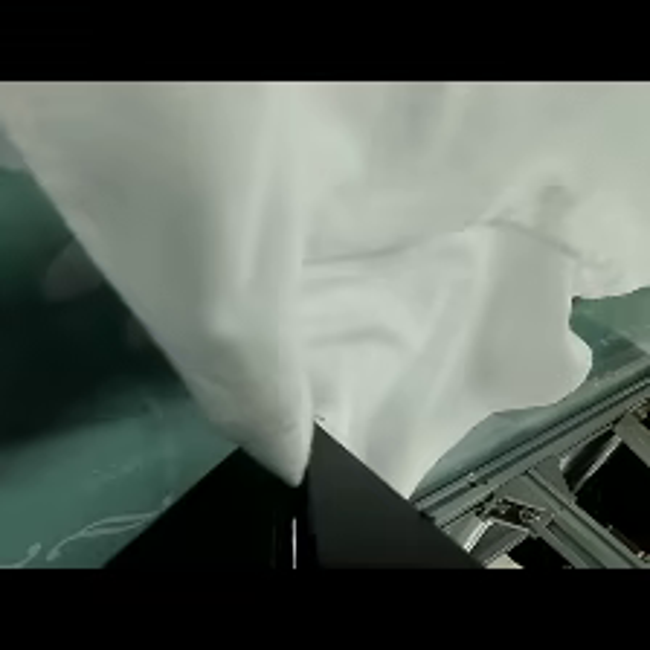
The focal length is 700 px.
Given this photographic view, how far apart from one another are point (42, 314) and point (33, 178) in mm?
26

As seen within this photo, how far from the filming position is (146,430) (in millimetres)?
156

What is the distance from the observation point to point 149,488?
0.170m

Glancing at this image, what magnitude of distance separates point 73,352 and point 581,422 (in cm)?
40.1

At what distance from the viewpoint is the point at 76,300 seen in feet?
0.395

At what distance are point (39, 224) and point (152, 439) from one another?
0.067 meters

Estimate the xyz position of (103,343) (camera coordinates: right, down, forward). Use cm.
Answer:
(-3.8, 0.1, 13.1)

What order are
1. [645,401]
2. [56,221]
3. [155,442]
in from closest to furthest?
[56,221]
[155,442]
[645,401]

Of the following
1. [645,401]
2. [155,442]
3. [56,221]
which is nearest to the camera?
[56,221]

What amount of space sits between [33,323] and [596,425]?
1.417ft

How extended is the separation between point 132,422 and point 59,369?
27 mm

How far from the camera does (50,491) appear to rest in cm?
14.8

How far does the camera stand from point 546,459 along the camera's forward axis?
42.7 cm

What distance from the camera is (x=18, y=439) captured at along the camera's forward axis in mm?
133

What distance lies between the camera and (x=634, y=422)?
51.0 cm

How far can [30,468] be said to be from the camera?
14.0 cm

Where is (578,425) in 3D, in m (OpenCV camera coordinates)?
(0.179, 0.058, 0.451)

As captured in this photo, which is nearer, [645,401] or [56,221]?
[56,221]

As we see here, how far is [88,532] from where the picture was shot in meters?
0.166

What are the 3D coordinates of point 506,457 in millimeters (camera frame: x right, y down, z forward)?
(114, 68, 390)

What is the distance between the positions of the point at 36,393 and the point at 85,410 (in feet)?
0.044

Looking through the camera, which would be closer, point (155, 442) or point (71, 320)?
point (71, 320)

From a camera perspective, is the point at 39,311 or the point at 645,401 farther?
the point at 645,401
